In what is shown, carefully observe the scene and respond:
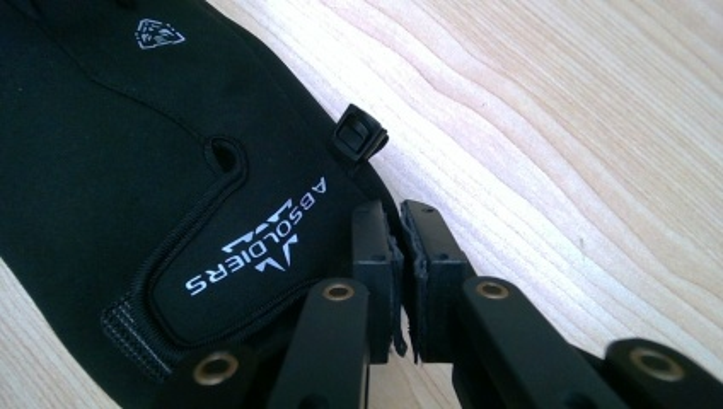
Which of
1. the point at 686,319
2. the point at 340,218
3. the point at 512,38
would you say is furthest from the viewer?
the point at 512,38

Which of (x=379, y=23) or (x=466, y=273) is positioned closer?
(x=466, y=273)

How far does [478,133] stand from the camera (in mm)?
172

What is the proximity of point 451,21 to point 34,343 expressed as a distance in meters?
0.22

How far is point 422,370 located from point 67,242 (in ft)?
0.40

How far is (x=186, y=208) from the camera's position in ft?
0.31

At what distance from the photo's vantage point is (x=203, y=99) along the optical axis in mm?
116

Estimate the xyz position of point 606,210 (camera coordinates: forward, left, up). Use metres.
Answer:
(0.168, -0.112, -0.003)

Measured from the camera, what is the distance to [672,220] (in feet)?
0.56

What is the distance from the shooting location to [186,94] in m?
0.12

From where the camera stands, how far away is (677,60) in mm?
191

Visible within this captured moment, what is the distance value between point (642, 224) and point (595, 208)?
22 millimetres

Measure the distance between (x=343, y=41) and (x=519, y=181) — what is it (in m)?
0.10

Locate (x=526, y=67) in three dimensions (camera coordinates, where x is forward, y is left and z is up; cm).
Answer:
(18.3, -8.2, 6.8)

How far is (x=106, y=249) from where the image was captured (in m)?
0.09

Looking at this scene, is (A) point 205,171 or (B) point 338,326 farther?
(A) point 205,171

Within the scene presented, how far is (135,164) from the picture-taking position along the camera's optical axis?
97mm

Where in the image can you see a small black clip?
[358, 130]
